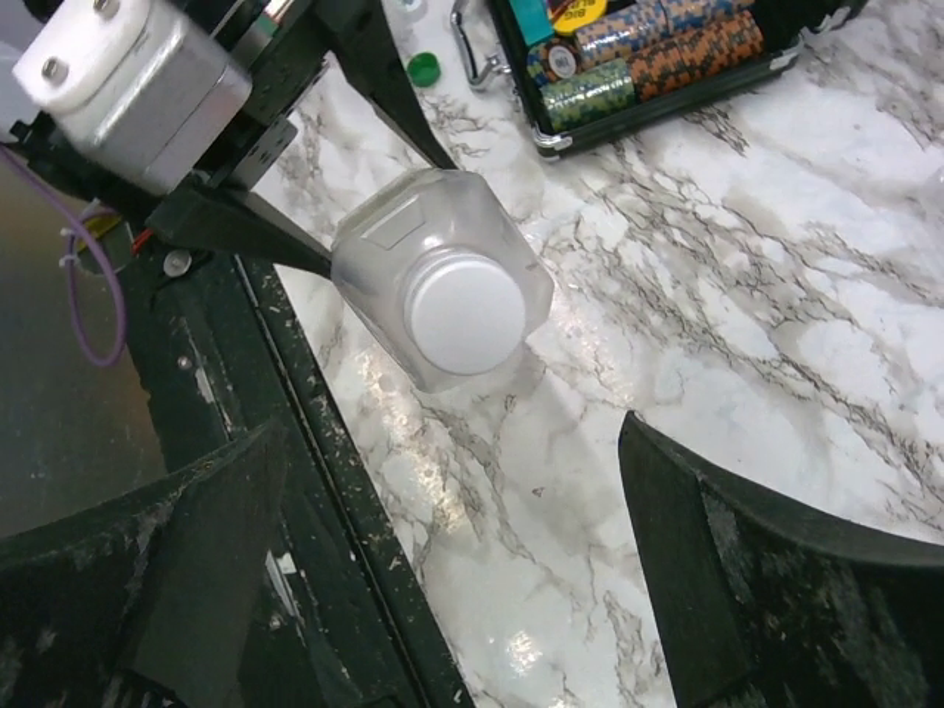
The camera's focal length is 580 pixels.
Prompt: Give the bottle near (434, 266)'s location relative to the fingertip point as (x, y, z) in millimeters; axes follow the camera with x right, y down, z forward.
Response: (-7, -49, 37)

